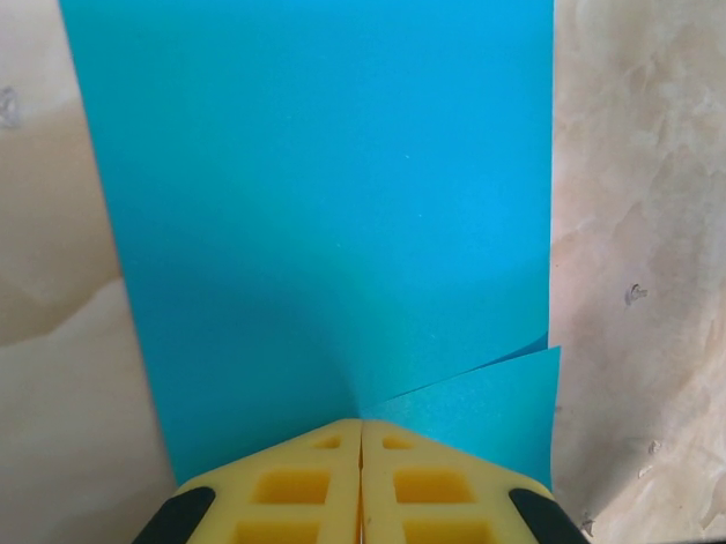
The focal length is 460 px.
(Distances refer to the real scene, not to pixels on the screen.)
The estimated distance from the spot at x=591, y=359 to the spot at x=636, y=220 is 5 centimetres.
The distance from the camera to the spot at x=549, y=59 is 11 centimetres.
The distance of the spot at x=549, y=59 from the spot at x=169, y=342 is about 11 centimetres.
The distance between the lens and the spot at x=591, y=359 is 14 centimetres.
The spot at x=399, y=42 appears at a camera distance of 9 centimetres.
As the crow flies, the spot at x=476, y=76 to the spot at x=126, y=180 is 7 centimetres.
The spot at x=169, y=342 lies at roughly 7 centimetres from the camera.
